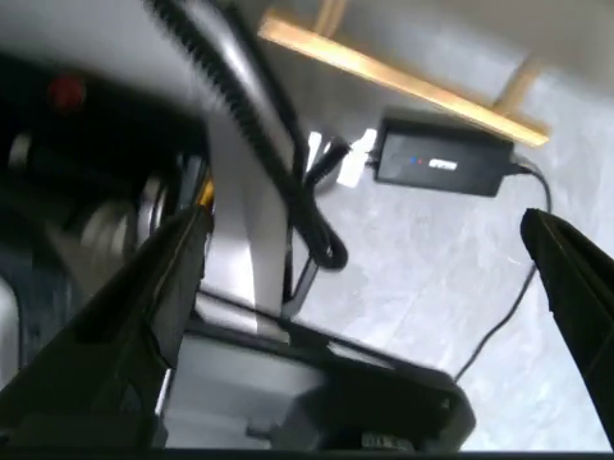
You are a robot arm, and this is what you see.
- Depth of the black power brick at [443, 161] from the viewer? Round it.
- Maybe 65 cm.
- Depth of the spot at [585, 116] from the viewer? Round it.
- Maybe 63 cm.
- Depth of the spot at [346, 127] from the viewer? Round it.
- Maybe 66 cm.
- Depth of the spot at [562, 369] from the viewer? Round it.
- Maybe 90 cm.
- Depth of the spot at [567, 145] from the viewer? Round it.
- Maybe 66 cm.
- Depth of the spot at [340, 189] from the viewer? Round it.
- Maybe 72 cm.
